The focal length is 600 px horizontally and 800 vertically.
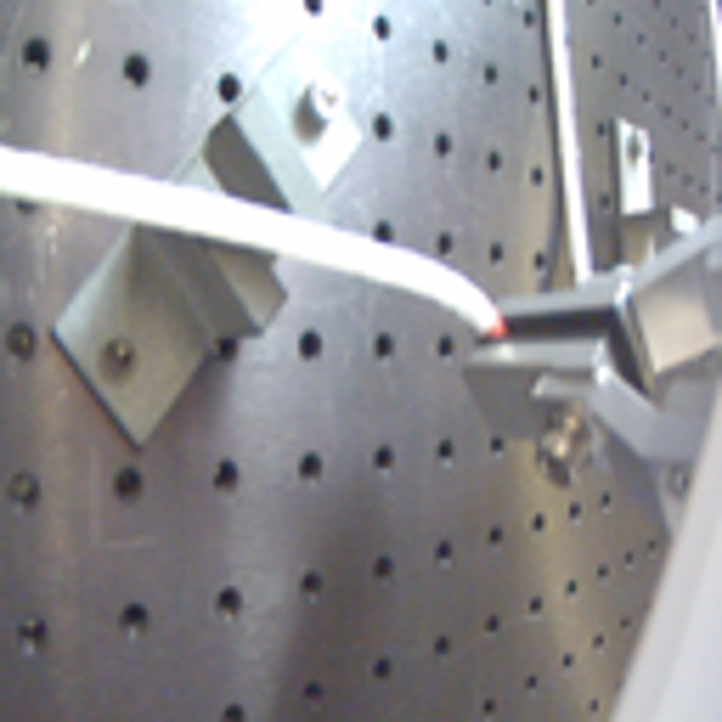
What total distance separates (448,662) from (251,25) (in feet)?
0.53

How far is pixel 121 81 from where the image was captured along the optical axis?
0.418ft

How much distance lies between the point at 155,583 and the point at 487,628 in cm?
12.7

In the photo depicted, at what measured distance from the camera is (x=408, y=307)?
18.0cm

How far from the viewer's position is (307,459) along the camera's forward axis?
0.554ft

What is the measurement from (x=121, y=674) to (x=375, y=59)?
147mm

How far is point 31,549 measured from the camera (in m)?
0.12

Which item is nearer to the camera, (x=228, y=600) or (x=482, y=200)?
(x=228, y=600)

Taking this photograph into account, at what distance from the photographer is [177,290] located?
0.13 meters

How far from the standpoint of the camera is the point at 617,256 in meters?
0.25

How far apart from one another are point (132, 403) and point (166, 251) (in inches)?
1.08

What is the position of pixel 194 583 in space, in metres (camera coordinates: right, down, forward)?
(-0.043, 0.041, 0.140)

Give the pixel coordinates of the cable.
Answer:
[290,245]

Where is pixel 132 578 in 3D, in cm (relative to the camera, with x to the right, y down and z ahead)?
(-5.6, 3.8, 13.1)

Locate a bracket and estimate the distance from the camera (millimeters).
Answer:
[177, 301], 134 millimeters

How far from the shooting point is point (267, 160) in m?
0.12

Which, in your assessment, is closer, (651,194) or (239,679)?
(239,679)

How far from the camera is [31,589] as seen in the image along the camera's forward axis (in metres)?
0.12

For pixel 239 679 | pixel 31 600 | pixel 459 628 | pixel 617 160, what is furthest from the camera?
pixel 617 160
